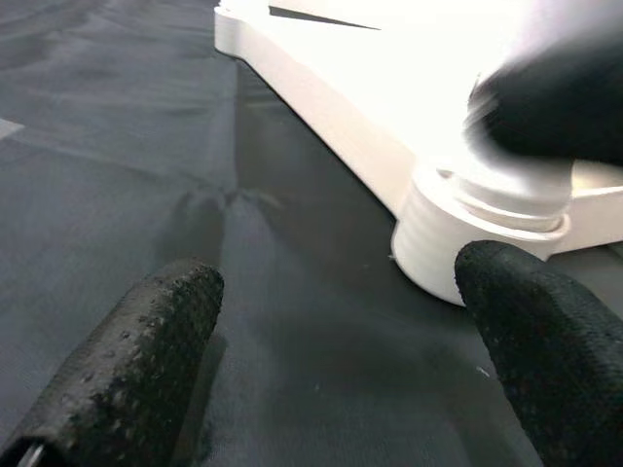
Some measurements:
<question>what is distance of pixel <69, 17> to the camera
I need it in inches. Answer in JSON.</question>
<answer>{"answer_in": 14.5}</answer>
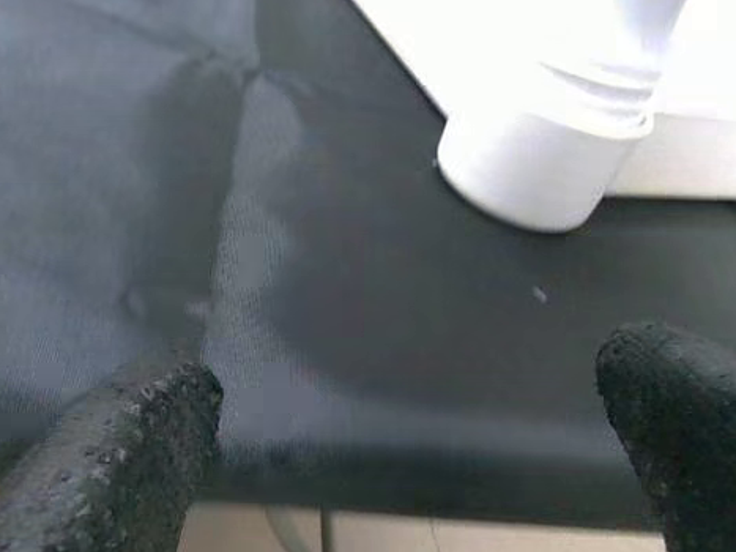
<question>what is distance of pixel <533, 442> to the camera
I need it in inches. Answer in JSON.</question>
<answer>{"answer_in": 6.0}</answer>
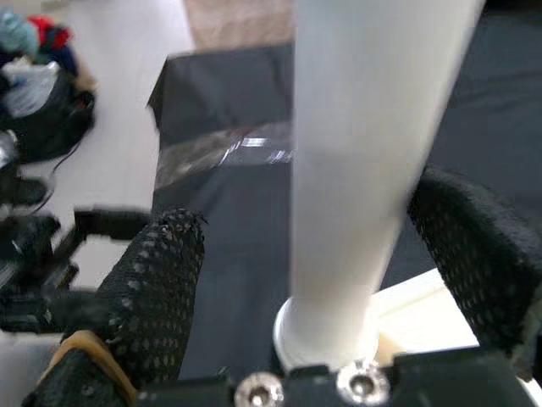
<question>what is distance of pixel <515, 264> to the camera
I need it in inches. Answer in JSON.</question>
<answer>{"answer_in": 2.4}</answer>
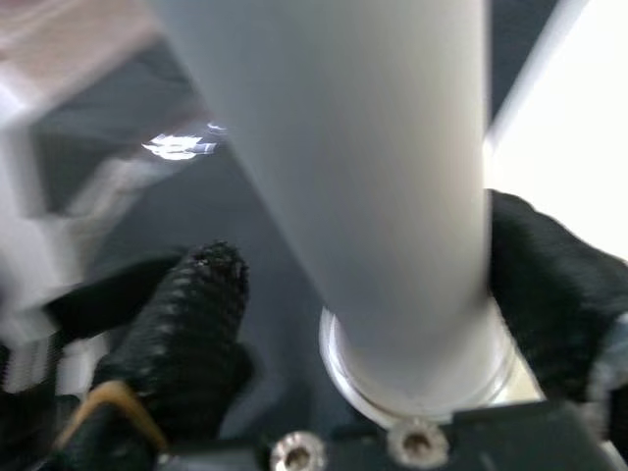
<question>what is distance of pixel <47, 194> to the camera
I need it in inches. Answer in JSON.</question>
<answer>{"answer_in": 10.2}</answer>
